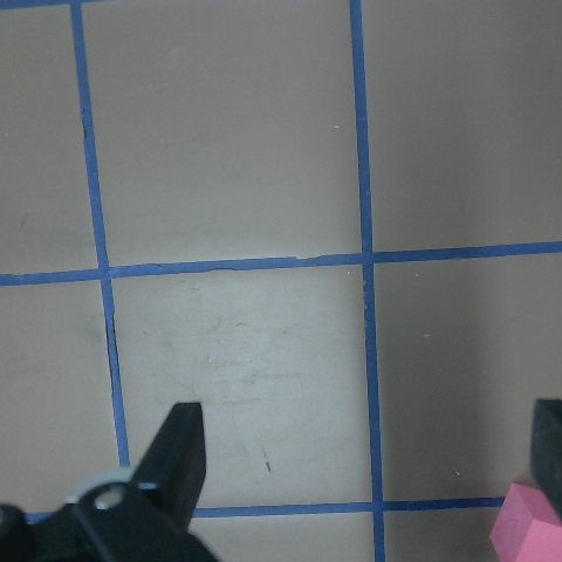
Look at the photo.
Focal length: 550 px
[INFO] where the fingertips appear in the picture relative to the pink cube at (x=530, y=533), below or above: above
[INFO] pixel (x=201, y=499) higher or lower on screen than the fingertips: lower
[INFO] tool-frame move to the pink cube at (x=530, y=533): right by 15.0 cm, then down by 22.7 cm, then forward by 25.3 cm
